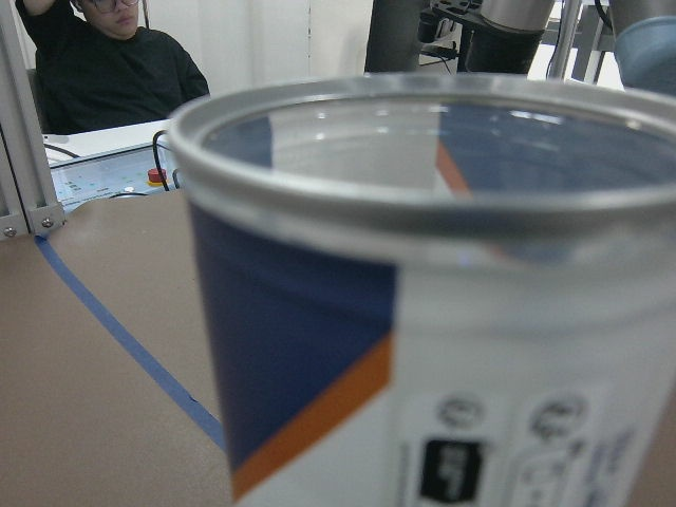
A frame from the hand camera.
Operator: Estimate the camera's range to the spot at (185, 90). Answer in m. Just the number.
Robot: 1.536
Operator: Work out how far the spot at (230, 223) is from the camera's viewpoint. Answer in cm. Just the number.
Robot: 10.5
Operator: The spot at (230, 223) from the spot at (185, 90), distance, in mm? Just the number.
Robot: 1586
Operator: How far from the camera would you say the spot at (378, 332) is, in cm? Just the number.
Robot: 9.4
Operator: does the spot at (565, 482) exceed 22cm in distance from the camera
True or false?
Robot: false
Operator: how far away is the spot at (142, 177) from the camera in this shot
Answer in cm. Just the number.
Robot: 81.8
